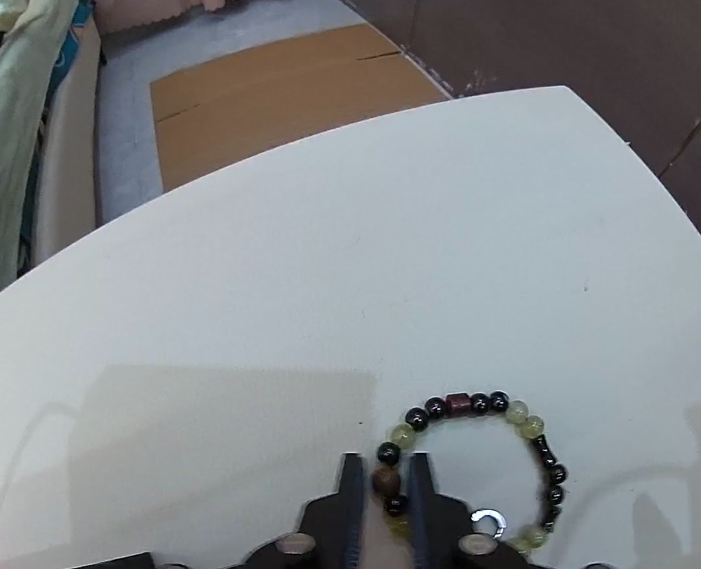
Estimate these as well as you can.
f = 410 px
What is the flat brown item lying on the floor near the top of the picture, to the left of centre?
It appears to be a flattened sheet of cardboard.
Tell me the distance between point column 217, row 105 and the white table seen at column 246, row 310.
About 95 cm apart.
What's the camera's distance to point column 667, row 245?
16 cm, roughly.
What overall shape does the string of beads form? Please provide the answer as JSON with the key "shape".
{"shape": "ring"}
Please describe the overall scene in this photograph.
A white surface with a curved edge fills most of the view, and a beaded bracelet lies on it near the dark gripper fingers at the bottom. Beyond the edge, a flat brown sheet rests on a grey floor, with fabric at the upper left and a dark brown area at the upper right. Soft shadows fall across the lower part of the white surface.
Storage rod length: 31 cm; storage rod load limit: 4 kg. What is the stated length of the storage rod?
31 cm
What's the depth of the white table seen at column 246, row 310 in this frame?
Approximately 15 cm.
